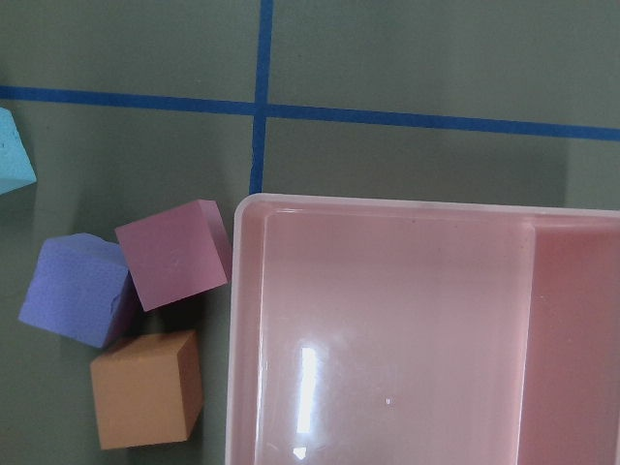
[INFO] pink tray position in the image: <426, 328>
